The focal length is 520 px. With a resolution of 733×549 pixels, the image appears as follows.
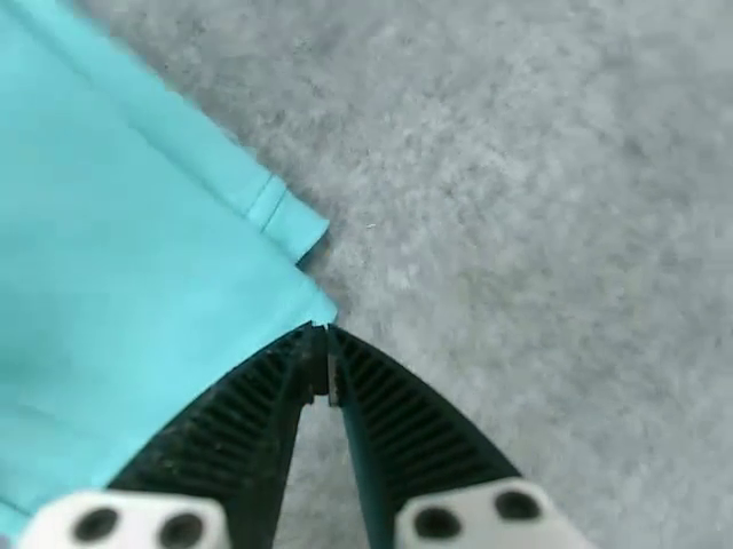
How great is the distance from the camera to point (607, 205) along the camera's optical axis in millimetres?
199

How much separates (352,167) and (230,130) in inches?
1.70

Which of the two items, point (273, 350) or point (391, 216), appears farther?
point (391, 216)

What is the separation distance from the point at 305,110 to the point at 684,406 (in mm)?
208

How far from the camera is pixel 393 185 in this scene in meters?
0.19

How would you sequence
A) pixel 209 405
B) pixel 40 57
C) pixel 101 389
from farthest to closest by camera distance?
pixel 101 389 → pixel 40 57 → pixel 209 405

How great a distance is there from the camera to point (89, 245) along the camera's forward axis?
0.590ft

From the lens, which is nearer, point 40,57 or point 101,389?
point 40,57

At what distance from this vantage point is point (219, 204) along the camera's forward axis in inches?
7.10

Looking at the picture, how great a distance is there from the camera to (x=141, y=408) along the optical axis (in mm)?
199

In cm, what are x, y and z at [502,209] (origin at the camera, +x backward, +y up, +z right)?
(-19.5, 2.2, 5.3)

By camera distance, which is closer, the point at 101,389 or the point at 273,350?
the point at 273,350

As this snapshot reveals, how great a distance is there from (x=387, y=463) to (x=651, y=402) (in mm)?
190

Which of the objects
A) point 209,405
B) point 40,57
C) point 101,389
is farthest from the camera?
point 101,389

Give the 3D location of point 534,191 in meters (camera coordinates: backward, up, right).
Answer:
(-0.195, 0.029, 0.065)

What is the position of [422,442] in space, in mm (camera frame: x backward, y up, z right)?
(-93, -31, 11)

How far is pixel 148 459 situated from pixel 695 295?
0.714ft

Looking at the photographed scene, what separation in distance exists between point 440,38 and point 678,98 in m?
0.09

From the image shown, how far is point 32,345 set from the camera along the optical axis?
187mm

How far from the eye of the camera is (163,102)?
0.17 meters

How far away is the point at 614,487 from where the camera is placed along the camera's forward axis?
0.24 m

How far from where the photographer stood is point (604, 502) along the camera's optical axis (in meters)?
0.24

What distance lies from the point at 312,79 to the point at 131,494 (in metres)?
0.14
